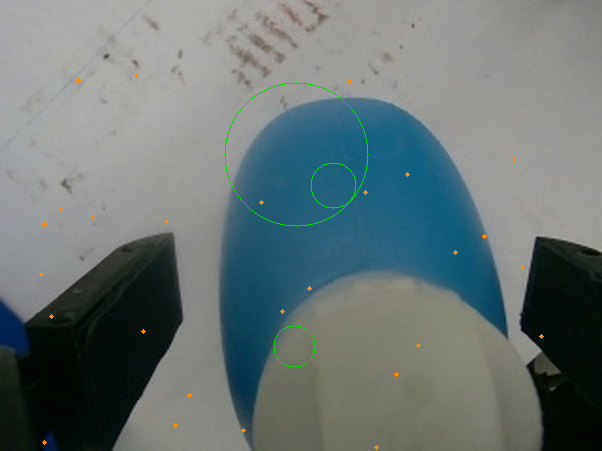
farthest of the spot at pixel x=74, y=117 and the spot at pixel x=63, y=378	the spot at pixel x=74, y=117
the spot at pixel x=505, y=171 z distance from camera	23.0 centimeters
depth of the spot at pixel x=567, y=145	22.9 centimeters
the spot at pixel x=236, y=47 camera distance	23.0 centimeters
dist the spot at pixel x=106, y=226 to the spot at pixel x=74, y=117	6.4 centimeters
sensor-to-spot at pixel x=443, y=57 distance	22.8 centimeters
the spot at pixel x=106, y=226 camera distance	23.6 centimeters
